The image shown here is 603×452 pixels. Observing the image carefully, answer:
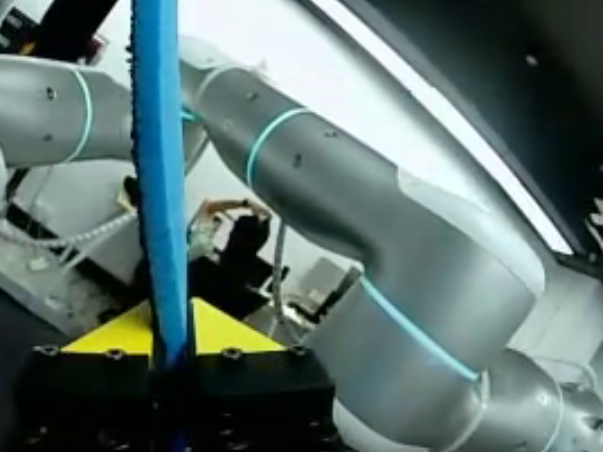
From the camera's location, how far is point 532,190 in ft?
12.057

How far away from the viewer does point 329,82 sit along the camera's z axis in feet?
11.114

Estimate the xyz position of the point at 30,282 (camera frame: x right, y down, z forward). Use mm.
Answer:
(-1537, 393, 2451)

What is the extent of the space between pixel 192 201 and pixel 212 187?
164 millimetres

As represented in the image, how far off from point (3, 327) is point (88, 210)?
2.418 meters

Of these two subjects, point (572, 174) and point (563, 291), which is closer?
point (572, 174)

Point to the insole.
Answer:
[165, 109]

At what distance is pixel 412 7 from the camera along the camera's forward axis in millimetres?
3059

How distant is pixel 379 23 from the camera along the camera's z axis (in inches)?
118.21

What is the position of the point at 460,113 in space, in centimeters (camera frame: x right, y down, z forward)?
(119.4, -75.5, 331.3)

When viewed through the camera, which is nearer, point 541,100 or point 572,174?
point 541,100

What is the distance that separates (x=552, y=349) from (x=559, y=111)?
2528 millimetres

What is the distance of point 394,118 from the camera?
11.975 feet

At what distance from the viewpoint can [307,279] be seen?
11.779 ft

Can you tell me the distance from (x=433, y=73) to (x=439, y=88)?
4.78 inches

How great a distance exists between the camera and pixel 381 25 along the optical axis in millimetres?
3011

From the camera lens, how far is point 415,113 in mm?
3716

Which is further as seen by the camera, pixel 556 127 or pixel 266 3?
pixel 556 127
